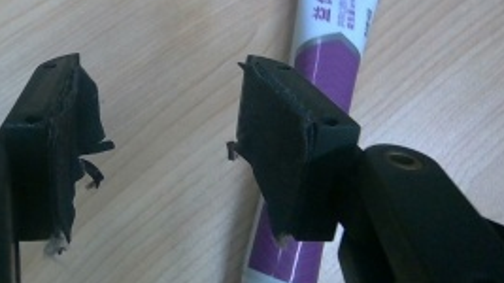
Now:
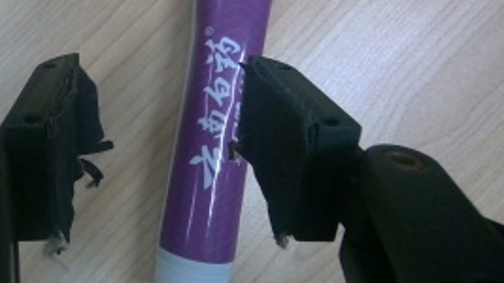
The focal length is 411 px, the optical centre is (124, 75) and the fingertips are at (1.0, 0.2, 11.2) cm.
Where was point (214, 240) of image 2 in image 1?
[302, 265]
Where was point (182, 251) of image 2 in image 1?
[271, 271]
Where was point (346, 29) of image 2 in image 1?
[415, 108]
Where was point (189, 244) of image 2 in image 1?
[279, 265]
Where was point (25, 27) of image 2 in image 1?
[144, 68]
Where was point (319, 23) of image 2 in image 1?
[392, 100]
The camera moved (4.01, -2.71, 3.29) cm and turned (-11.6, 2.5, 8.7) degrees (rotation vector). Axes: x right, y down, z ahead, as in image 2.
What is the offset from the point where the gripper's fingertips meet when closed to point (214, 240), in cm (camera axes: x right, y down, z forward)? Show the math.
In image 1: (302, 265)
Lens distortion: small
With the camera's turn undone = (302, 265) rotated by (11.6, -2.5, -8.7) degrees = (289, 145)
Shift in y = 145 − 240 = -95 px
Pixels from centre = 145 − 75 = 70 px
Depth = (focal length × move down − pixels from centre × move ahead) / shift = (411 × (-2.71) − 70 × 3.29) / (-95) = (-1113.81 − 230.3) / (-95) = -1344.11 / (-95) = 14.1 cm
Right of the camera = (x − centre x) × depth / focal length = (214 − 124) × 14.1 / 411 = 3.1 cm
Down from the camera = (y − centre y) × depth / focal length = (240 − 75) × 14.1 / 411 = 5.7 cm
From the fingertips = (right, down, depth) − fingertips = (3.1, 5.7, 14.1) − (1.0, 0.2, 11.2) = (2.1, 5.5, 2.9) cm
Between the fingers? no
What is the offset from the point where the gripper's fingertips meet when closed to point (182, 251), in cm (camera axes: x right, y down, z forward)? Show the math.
In image 1: (271, 271)
Lens distortion: small
With the camera's turn undone = (271, 271) rotated by (11.6, -2.5, -8.7) degrees = (262, 154)
Shift in y = 154 − 251 = -97 px
Pixels from centre = 154 − 75 = 79 px
Depth = (focal length × move down − pixels from centre × move ahead) / shift = (411 × (-2.71) − 79 × 3.29) / (-97) = (-1113.81 − 259.91) / (-97) = -1373.72 / (-97) = 14.2 cm
Right of the camera = (x − centre x) × depth / focal length = (182 − 124) × 14.2 / 411 = 2.0 cm
Down from the camera = (y − centre y) × depth / focal length = (251 − 75) × 14.2 / 411 = 6.1 cm
From the fingertips = (right, down, depth) − fingertips = (2.0, 6.1, 14.2) − (1.0, 0.2, 11.2) = (1.0, 5.9, 3.0) cm
Between the fingers? no
